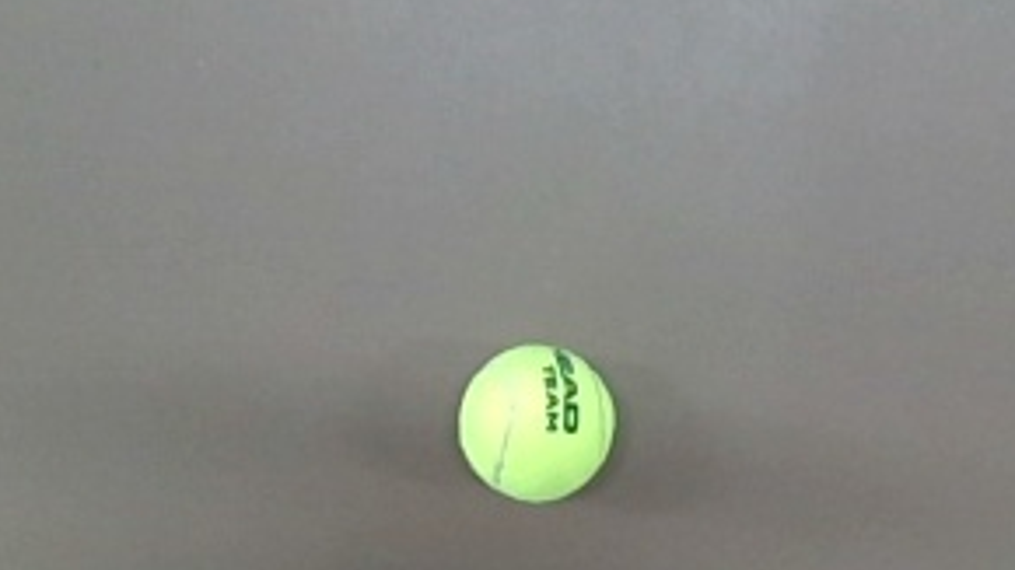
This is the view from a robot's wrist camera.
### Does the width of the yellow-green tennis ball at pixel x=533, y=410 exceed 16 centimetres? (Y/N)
N

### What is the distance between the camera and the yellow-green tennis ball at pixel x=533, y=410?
Estimated at 554 millimetres.

